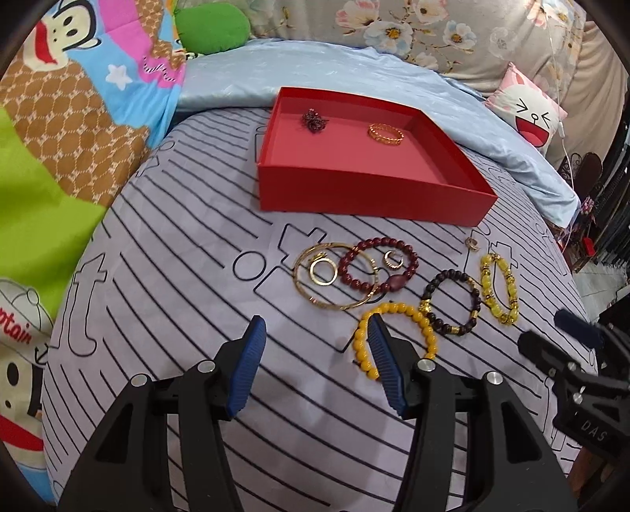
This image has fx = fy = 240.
For this image, determine the depth of the spot at pixel (441, 229).
Answer:
I'd estimate 0.226 metres.
So how far is the spot at pixel (450, 416) from the spot at pixel (441, 229)?
Answer:
Straight line: 0.212 metres.
Taking 0.3 metres as the threshold, is the spot at pixel (334, 228) beyond it from the camera? Write 1 for yes and 0 for no.
Answer:
0
Work out which of the spot at pixel (450, 416) and the spot at pixel (308, 182) is closer to the camera.
Answer:
I'd say the spot at pixel (450, 416).
